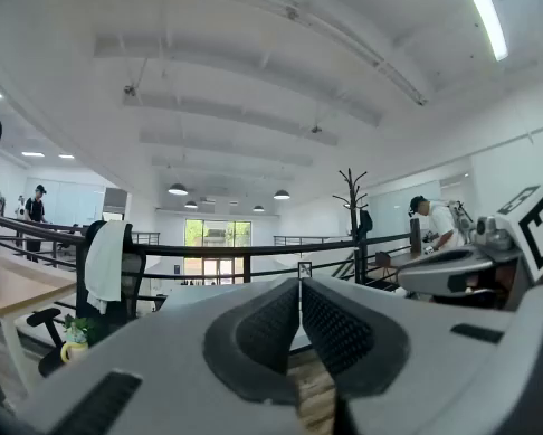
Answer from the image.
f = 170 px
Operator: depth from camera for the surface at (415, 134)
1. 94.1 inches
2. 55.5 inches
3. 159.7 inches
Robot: 1
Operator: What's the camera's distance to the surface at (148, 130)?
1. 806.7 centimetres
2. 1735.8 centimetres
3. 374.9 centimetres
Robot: 3
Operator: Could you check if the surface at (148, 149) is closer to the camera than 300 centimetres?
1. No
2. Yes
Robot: 1
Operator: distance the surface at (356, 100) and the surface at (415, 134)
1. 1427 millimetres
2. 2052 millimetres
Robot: 1
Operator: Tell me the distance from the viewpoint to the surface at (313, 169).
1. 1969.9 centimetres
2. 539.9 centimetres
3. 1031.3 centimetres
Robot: 2
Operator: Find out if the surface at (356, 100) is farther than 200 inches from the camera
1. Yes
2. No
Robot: 2
